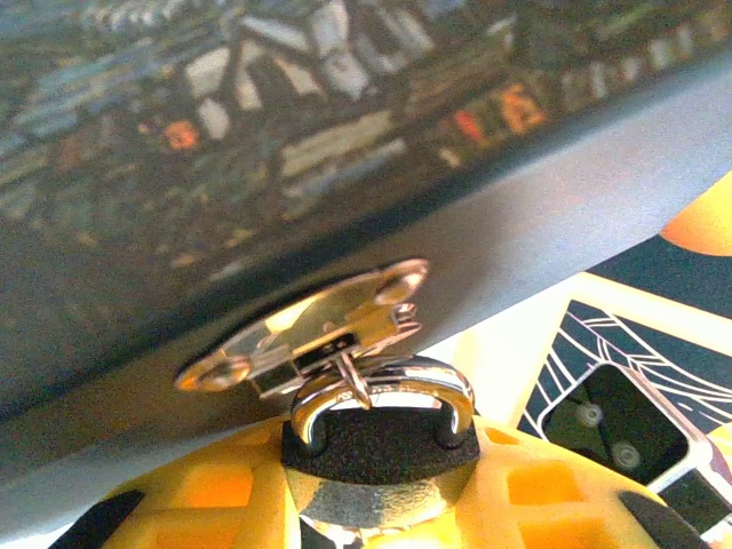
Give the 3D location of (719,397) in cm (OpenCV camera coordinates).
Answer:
(43.5, 14.7, 54.7)

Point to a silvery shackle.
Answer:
(389,383)

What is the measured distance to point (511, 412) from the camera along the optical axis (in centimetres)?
65.9

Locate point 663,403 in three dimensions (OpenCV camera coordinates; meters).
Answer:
(0.112, 0.047, 0.167)

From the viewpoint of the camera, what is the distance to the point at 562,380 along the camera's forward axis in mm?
633

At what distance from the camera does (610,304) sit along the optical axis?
0.616 meters

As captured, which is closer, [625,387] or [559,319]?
[625,387]

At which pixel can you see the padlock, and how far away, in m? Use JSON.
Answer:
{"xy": [383, 444], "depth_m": 0.069}

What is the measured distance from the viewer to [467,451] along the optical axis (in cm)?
7.4

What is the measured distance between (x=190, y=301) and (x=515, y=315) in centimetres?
67.6

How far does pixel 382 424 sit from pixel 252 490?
0.072 feet

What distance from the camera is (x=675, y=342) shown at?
1.889ft

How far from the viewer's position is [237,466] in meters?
0.071

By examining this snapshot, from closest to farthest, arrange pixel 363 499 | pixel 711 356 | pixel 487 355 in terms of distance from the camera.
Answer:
pixel 363 499 < pixel 711 356 < pixel 487 355

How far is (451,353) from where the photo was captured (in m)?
0.676

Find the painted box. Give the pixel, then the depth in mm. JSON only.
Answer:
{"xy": [229, 137], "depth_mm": 43}

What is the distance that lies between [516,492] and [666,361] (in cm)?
63.4

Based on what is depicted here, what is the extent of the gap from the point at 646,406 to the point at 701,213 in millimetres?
549

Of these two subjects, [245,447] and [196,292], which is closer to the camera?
[196,292]

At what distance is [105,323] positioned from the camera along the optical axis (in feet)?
0.140
